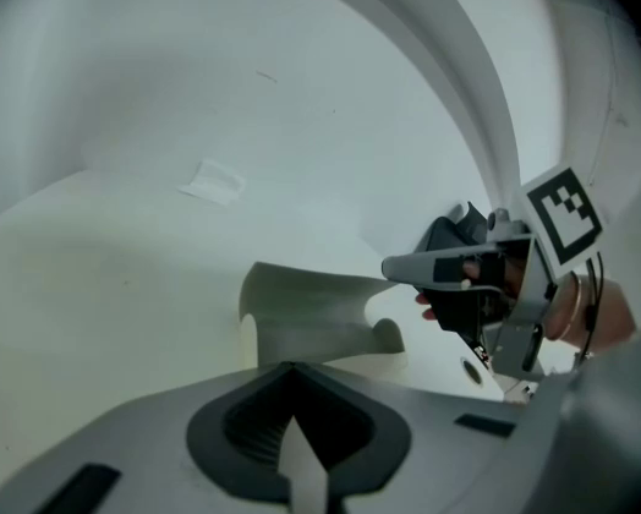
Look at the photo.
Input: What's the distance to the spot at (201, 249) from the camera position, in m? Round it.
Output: Somewhere near 0.19 metres.
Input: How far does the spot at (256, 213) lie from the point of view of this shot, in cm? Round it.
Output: 37 centimetres or so.
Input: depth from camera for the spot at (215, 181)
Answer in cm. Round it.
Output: It's roughly 37 centimetres from the lens.
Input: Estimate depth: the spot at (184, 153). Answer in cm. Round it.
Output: Roughly 30 centimetres from the viewpoint.
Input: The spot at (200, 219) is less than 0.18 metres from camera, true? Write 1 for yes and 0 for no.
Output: 0
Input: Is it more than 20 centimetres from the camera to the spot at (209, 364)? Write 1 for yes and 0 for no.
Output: 0
